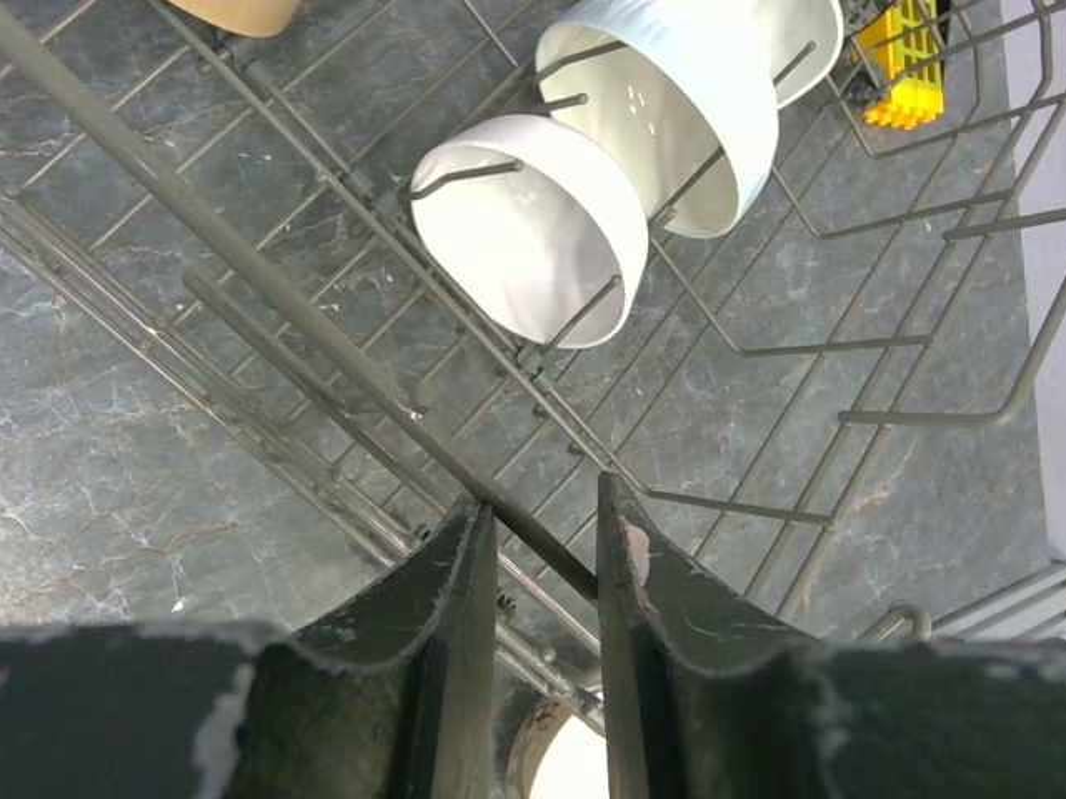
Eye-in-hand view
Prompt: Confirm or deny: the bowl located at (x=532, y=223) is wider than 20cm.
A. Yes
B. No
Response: B.

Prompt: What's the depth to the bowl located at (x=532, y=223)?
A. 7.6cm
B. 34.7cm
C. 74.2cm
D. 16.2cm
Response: B.

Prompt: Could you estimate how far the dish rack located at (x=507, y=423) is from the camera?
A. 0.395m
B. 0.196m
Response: A.

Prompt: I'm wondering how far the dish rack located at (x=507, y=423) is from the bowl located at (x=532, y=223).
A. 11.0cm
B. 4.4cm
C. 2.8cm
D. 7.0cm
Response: A.

